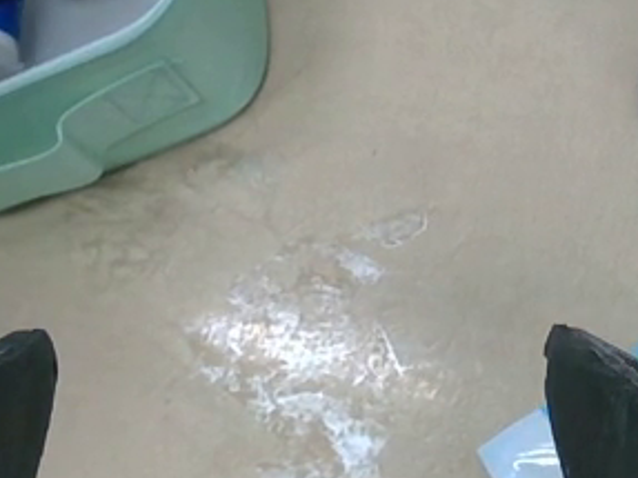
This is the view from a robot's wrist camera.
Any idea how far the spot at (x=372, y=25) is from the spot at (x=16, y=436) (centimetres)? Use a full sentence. distance from the spot at (x=372, y=25) to the spot at (x=16, y=436) is roughly 30.3 cm
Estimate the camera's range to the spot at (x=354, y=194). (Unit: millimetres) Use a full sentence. Measured from the camera, the spot at (x=354, y=194) is 372 mm away.
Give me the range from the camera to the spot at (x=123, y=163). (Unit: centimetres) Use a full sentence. Measured from the camera, the spot at (x=123, y=163) is 41.3 cm away.
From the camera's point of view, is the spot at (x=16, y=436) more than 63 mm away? yes
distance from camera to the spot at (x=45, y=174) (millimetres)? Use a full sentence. The distance from the camera to the spot at (x=45, y=174) is 381 mm.
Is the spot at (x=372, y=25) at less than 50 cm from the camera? yes
